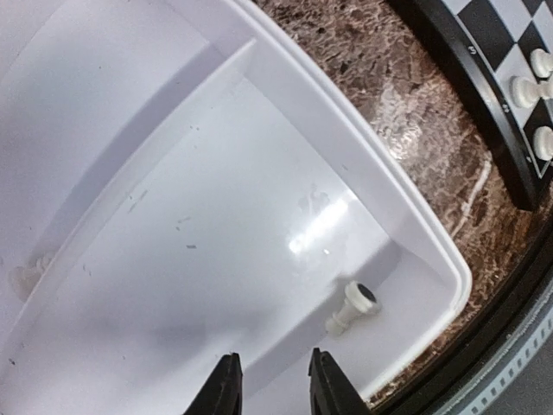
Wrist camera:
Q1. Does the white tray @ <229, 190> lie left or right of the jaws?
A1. Left, as far as I can tell.

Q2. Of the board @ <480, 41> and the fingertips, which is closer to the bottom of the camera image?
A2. The fingertips are closer to the bottom edge than the board @ <480, 41>.

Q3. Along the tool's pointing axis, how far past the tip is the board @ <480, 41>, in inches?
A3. 2.1 in or so.

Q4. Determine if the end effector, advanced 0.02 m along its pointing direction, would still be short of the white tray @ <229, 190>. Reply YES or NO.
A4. YES

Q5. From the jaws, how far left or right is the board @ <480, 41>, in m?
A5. 0.091 m to the right to line up with the board @ <480, 41>.

